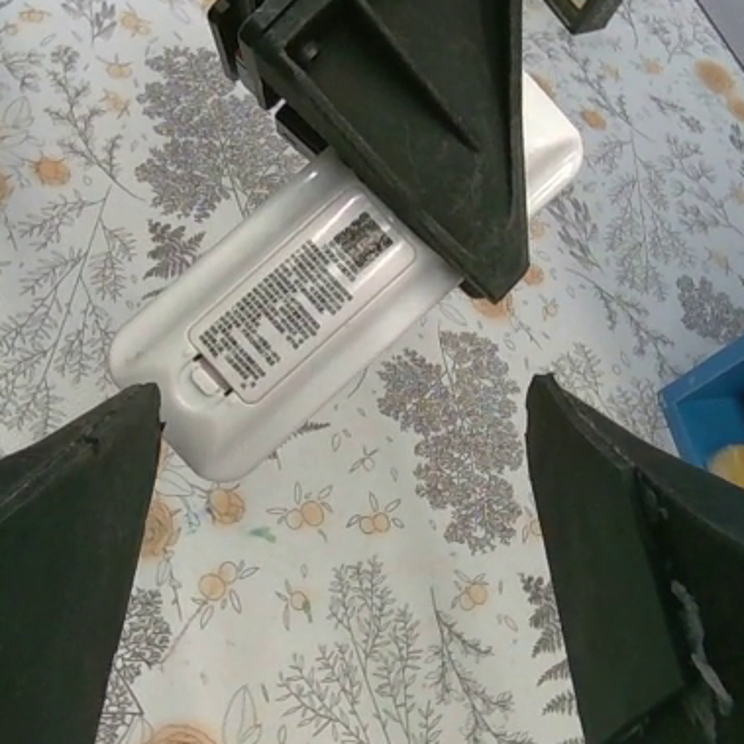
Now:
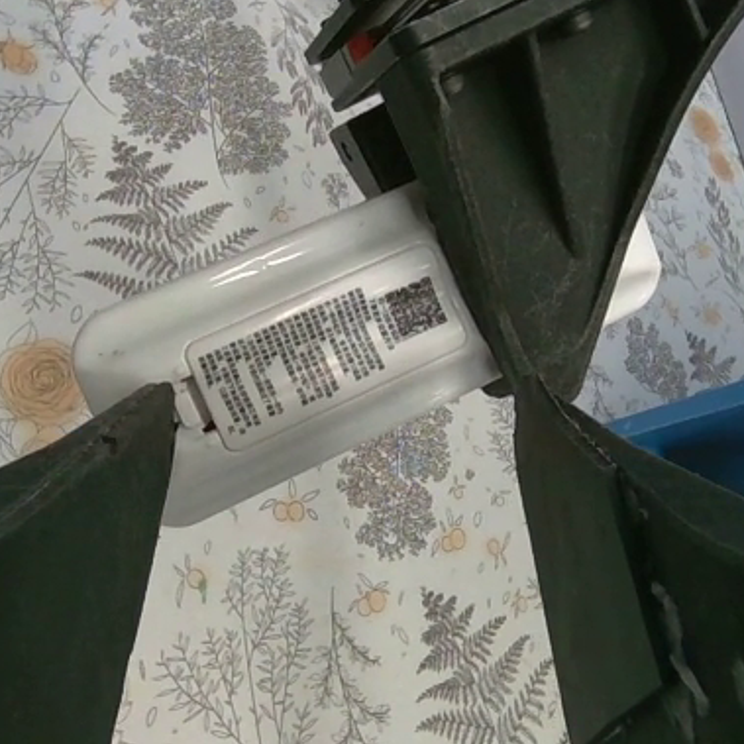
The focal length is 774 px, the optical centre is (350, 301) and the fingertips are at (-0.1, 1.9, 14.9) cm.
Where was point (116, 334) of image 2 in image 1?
[135, 339]
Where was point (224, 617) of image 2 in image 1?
[333, 632]
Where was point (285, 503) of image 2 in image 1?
[369, 517]
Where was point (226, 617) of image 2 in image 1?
[334, 632]
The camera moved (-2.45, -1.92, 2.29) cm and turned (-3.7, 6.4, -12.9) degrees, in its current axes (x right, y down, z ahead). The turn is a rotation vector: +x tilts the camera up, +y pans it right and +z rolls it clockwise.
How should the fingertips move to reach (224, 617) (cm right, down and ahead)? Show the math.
Same point in image 1: (333, 632)
Lens distortion: small
Corrected for the turn = (333, 632) rotated by (3.7, -6.4, 12.9) degrees = (181, 557)
Disparity in y = 557 - 617 = -60 px
Pixels from centre = 557 - 301 = 256 px
Depth = (focal length · move down - pixels from centre · move ahead) / disparity = (774 · (-1.92) - 256 · 2.29) / (-60) = (-1486.08 - 586.24) / (-60) = -2072.32 / (-60) = 34.5 cm
Right of the camera = (x - centre x) · depth / focal length = (224 - 350) · 34.5 / 774 = -5.6 cm
Down from the camera = (y - centre y) · depth / focal length = (617 - 301) · 34.5 / 774 = 14.1 cm
From the fingertips = (right, down, depth) - fingertips = (-5.6, 14.1, 34.5) - (-0.1, 1.9, 14.9) = (-5.5, 12.2, 19.6) cm
Between the fingers? no
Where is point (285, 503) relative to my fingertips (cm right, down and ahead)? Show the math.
Same point in image 1: (369, 517)
Lens distortion: small
Corrected for the turn = (369, 517) rotated by (3.7, -6.4, 12.9) degrees = (241, 455)
Disparity in y = 455 - 503 = -48 px
Pixels from centre = 455 - 301 = 154 px
Depth = (focal length · move down - pixels from centre · move ahead) / disparity = (774 · (-1.92) - 154 · 2.29) / (-48) = (-1486.08 - 352.66) / (-48) = -1838.74 / (-48) = 38.3 cm
Right of the camera = (x - centre x) · depth / focal length = (285 - 350) · 38.3 / 774 = -3.2 cm
Down from the camera = (y - centre y) · depth / focal length = (503 - 301) · 38.3 / 774 = 10.0 cm
From the fingertips = (right, down, depth) - fingertips = (-3.2, 10.0, 38.3) - (-0.1, 1.9, 14.9) = (-3.1, 8.1, 23.4) cm
Between the fingers? no
